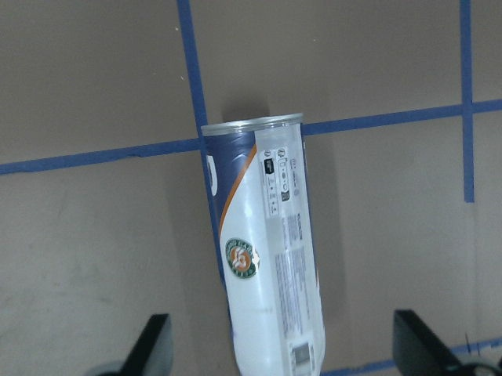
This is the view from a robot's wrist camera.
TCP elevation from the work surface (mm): 167
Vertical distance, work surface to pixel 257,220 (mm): 72
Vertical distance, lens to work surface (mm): 315
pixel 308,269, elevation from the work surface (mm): 62
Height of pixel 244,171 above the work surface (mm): 72
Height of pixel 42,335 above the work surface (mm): 0
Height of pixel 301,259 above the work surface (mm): 67
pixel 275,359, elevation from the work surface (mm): 68
